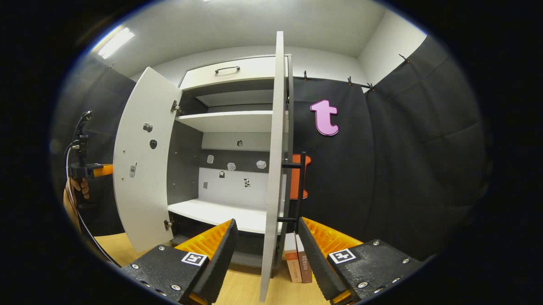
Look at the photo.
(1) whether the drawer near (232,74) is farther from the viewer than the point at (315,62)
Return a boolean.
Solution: False
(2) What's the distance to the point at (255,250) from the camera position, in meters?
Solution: 0.54
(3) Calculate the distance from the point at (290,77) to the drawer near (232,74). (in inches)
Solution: 10
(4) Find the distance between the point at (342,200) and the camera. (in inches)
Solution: 32
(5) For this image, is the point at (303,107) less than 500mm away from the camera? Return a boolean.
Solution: False
